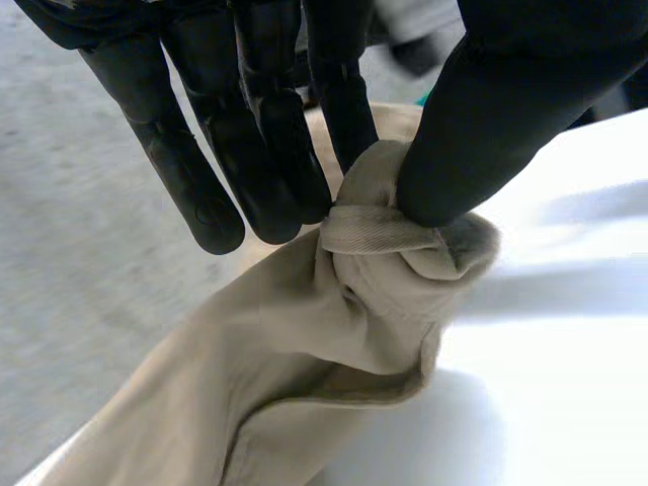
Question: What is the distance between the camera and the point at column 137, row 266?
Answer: About 68.1cm

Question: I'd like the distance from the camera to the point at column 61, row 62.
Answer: About 63.7cm

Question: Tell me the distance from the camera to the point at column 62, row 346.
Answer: About 60.6cm

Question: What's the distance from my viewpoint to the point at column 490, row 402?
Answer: About 27.0cm

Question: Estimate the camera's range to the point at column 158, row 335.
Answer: About 69.3cm

